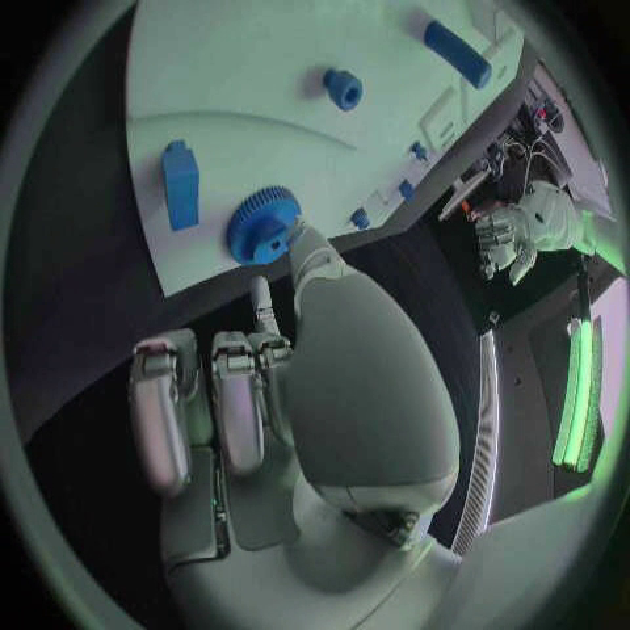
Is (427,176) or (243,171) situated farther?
(427,176)

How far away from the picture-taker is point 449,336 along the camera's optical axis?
126.0cm

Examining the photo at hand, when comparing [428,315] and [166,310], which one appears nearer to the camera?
[166,310]

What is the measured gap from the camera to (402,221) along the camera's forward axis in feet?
1.530

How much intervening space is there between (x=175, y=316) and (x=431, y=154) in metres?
0.381

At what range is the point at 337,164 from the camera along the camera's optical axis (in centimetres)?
11.8

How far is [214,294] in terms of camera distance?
0.584 ft

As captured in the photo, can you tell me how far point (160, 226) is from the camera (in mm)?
70

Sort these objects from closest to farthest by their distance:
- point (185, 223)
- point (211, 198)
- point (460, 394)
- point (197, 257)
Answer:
point (185, 223) → point (211, 198) → point (197, 257) → point (460, 394)

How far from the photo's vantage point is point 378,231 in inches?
15.90

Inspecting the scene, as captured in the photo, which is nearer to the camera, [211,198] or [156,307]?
[211,198]

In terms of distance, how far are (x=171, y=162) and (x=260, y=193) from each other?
6.2 cm

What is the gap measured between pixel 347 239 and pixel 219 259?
242 mm

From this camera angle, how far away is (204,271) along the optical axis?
0.126 meters

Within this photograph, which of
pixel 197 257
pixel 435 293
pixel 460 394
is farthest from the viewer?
pixel 435 293

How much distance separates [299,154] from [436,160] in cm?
29.5

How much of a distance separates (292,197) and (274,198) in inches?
0.64

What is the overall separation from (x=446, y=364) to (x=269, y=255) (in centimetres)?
148.6

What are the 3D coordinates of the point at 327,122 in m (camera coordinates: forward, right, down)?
(0.075, 0.009, -0.084)

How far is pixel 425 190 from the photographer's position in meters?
0.350

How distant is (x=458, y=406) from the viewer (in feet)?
3.281

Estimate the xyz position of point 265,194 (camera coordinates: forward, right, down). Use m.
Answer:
(0.100, -0.029, -0.060)

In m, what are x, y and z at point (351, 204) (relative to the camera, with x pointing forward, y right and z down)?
(0.194, 0.048, -0.106)
